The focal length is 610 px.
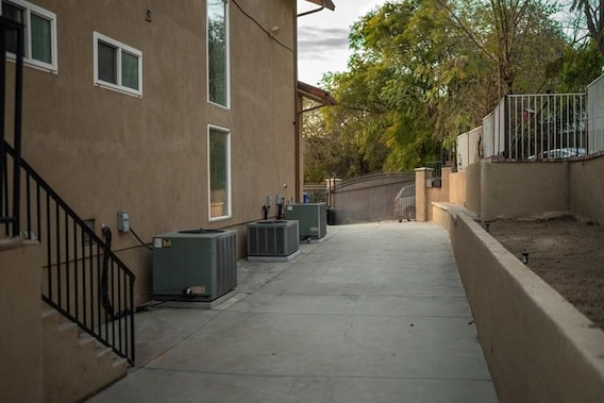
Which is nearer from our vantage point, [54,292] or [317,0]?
[54,292]

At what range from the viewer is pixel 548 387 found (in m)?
2.56

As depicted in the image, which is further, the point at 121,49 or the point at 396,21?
the point at 396,21

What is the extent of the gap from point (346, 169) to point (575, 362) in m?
39.7

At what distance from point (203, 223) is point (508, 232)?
468 cm

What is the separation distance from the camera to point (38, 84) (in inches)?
230

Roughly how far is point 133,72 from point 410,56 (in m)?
20.7

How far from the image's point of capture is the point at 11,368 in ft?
11.2

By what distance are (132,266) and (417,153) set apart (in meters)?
23.4

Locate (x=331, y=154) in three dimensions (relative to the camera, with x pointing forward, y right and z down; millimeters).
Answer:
(41404, 2005, -3204)

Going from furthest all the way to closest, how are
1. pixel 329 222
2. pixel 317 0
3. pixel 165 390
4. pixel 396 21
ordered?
1. pixel 396 21
2. pixel 329 222
3. pixel 317 0
4. pixel 165 390

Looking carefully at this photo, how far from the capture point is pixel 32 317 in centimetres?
361

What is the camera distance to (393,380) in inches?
190

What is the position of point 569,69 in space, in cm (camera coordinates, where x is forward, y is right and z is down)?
(1411, 629, -310)

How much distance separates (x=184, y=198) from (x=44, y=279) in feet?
10.5

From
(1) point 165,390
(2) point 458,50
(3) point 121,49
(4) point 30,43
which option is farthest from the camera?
(2) point 458,50

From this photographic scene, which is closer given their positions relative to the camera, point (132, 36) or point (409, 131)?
point (132, 36)

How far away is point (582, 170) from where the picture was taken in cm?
831

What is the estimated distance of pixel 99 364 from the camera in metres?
4.64

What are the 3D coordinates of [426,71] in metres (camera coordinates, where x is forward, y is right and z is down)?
(24.26, 5.03, -5.22)

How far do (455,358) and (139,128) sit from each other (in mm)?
4722

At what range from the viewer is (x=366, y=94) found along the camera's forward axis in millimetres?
31202

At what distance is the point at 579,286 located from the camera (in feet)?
13.8
